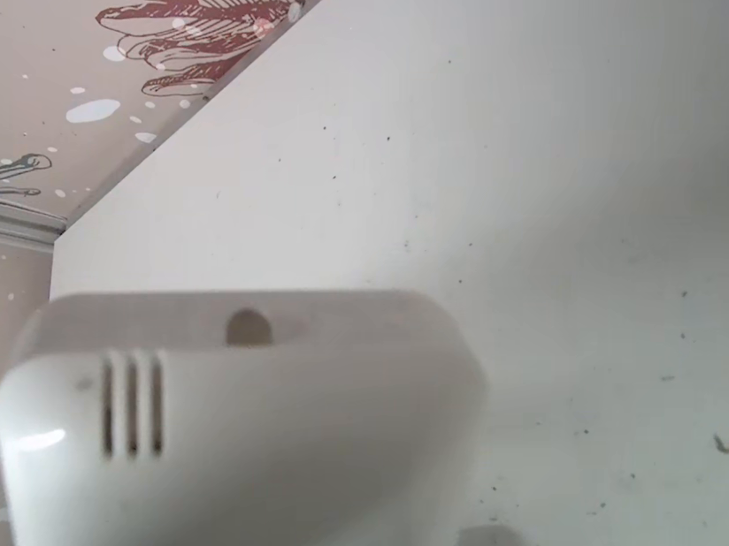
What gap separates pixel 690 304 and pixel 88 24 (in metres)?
0.436

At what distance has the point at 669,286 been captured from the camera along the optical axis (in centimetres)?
22.2

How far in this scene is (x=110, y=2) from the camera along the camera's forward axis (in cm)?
42.4

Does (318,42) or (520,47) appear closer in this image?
(520,47)

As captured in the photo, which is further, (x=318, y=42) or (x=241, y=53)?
(x=241, y=53)

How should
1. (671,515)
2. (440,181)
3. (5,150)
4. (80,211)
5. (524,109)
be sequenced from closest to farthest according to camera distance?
(671,515)
(524,109)
(440,181)
(5,150)
(80,211)

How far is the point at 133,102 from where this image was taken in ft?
1.748

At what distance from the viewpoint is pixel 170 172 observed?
499mm

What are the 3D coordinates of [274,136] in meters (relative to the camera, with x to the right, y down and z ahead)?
(-0.063, -0.085, 0.396)

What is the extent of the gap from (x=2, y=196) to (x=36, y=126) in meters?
0.182

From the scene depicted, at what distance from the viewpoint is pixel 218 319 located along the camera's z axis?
0.062m

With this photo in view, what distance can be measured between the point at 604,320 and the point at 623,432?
0.119 feet

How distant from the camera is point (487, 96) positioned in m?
0.284

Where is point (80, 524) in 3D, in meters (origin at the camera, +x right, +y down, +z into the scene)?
(-0.030, 0.025, 0.057)

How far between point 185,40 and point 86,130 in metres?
0.174

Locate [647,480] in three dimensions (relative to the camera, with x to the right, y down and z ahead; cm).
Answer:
(8.7, 6.3, 21.5)

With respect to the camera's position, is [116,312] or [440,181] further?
[440,181]

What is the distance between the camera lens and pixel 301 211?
0.362 meters

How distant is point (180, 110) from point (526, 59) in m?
0.371

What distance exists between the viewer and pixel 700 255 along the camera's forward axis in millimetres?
218

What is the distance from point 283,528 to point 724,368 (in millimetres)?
183

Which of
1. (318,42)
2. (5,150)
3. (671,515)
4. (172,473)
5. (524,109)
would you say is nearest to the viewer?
(172,473)

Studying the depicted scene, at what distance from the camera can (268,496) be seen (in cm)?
6.2
